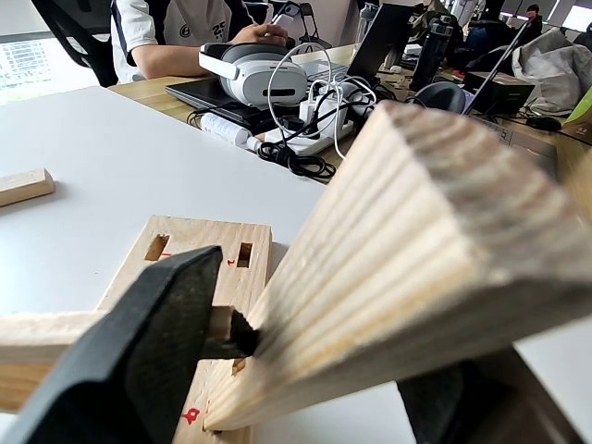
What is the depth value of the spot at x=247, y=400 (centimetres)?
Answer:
9.1 centimetres
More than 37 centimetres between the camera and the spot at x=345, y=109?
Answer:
yes
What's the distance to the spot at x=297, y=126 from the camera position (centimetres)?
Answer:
46.7 centimetres
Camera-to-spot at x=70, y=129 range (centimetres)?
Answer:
42.3 centimetres
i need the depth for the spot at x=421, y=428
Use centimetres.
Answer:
6.5 centimetres
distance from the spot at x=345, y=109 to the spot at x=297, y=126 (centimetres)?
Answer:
8.8 centimetres
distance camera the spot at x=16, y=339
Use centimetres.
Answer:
8.7 centimetres
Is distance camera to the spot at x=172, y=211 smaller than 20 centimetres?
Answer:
no
